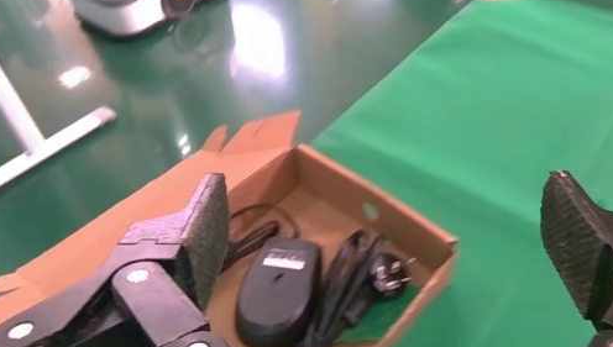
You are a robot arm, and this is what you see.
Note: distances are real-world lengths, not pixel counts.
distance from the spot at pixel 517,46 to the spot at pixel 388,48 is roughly 157.2 centimeters
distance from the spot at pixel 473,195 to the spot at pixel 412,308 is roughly 16.0 centimeters
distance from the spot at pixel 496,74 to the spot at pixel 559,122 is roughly 9.7 centimeters
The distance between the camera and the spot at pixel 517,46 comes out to 63.3 centimeters.
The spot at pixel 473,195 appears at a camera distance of 48.5 centimeters.
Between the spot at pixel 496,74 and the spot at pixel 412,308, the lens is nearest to the spot at pixel 412,308.
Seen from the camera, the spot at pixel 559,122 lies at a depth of 53.9 centimeters.
